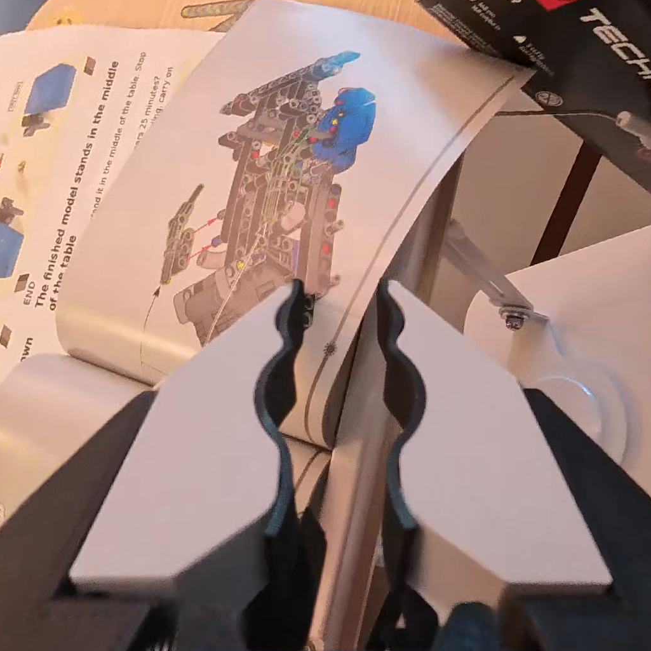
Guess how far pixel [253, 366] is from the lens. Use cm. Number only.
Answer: 10.0
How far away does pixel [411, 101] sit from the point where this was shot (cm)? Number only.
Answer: 17.8
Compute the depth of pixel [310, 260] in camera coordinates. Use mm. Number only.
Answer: 158
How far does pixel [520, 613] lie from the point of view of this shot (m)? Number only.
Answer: 0.059
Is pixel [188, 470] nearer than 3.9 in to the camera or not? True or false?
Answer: True.
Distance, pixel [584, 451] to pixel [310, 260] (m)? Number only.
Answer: 0.100
